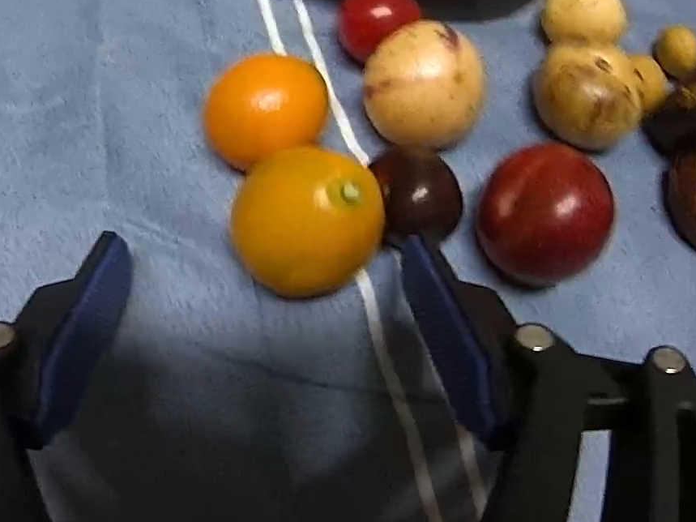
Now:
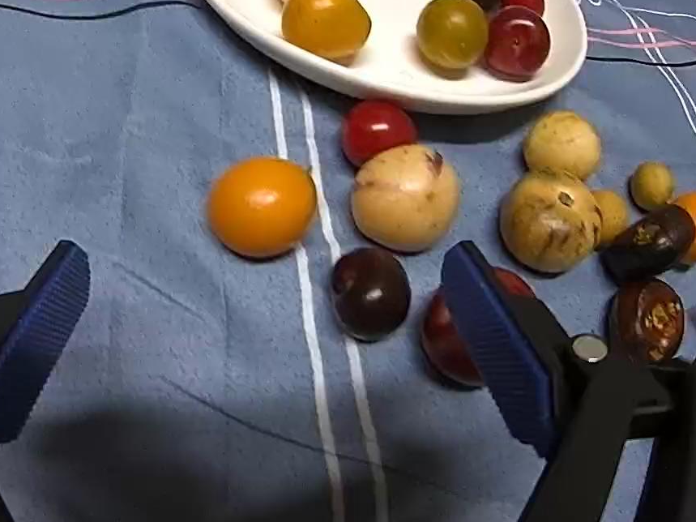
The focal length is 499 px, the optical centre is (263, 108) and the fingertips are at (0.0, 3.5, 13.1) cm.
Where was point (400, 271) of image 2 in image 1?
[442, 166]
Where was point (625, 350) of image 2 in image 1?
[694, 224]
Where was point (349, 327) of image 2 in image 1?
[396, 240]
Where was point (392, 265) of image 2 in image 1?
[431, 161]
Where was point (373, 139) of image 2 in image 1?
[376, 26]
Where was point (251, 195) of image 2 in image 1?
[253, 98]
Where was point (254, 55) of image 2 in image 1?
out of view
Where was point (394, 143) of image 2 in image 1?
[400, 26]
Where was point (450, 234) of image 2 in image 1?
[481, 120]
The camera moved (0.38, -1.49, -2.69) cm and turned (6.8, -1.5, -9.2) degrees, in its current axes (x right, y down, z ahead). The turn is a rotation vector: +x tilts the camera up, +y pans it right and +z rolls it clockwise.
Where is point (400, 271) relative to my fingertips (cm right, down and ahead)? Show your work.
In image 1: (442, 166)
Lens distortion: large, but it mostly cancels out here
With the camera's turn undone = (442, 166) rotated by (-6.8, 1.5, 9.2) degrees = (445, 258)
Shift in x = 445 - 400 = 45 px
Pixels from centre = 445 - 263 = 182 px
Depth = (focal length * move right - pixels from centre * move ahead) / shift = (499 * 0.38 - 182 * (-2.69)) / 45 = (189.62 - (-489.58)) / 45 = 679.2 / 45 = 15.1 cm
Right of the camera ~ 4.4 cm
Down from the camera ~ 5.3 cm
From the fingertips = (right, down, depth) - fingertips = (4.4, 5.3, 15.1) - (0.0, 3.5, 13.1) = (4.4, 1.8, 2.0) cm
Between the fingers? no
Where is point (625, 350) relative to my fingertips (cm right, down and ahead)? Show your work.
In image 1: (694, 224)
Lens distortion: too large to triangulate
Depth ~ 14.4 cm
Right of the camera ~ 14.7 cm
Down from the camera ~ 9.8 cm
From the fingertips = (right, down, depth) - fingertips = (14.7, 9.8, 14.4) - (0.0, 3.5, 13.1) = (14.7, 6.3, 1.3) cm
Between the fingers? no
